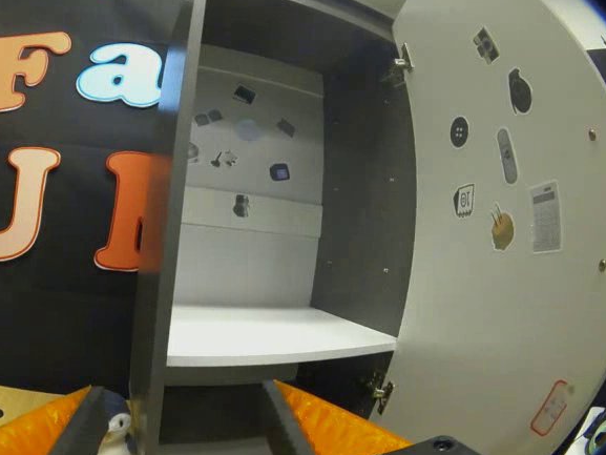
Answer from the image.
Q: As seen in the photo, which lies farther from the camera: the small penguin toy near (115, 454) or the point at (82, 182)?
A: The point at (82, 182).
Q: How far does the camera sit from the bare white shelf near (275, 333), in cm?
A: 45.0 cm.
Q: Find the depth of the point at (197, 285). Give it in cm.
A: 60.9 cm.
